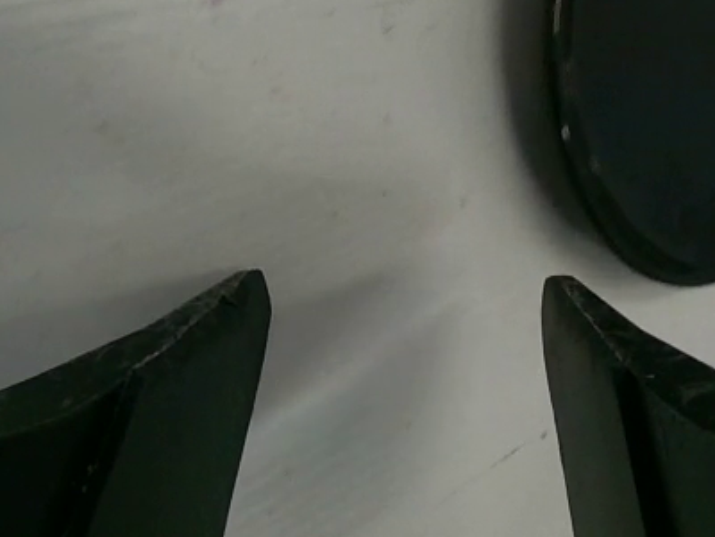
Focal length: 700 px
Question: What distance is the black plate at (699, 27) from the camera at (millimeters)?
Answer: 196 millimeters.

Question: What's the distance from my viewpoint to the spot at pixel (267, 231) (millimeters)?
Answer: 153 millimeters.

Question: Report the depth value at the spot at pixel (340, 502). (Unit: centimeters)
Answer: 18.0 centimeters.

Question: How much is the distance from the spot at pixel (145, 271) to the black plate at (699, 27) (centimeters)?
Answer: 17.0 centimeters.

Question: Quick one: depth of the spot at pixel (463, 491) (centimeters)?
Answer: 20.1 centimeters.

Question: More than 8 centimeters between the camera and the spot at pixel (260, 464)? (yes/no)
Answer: Yes.

